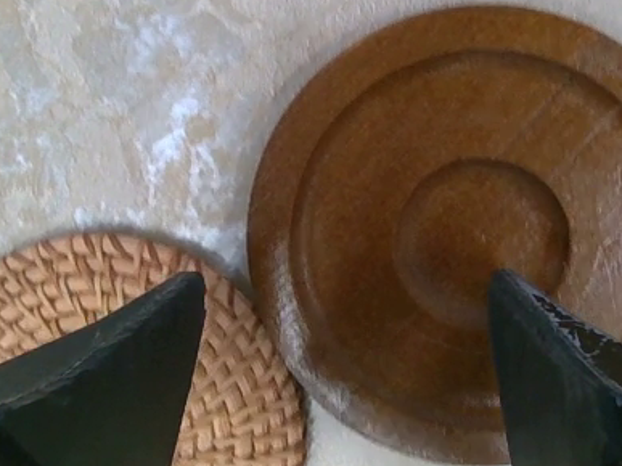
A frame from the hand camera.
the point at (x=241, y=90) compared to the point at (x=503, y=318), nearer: The point at (x=503, y=318)
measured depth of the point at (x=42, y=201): 173 millimetres
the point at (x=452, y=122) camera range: 142 millimetres
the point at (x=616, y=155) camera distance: 136 millimetres
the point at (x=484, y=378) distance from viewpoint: 153 millimetres
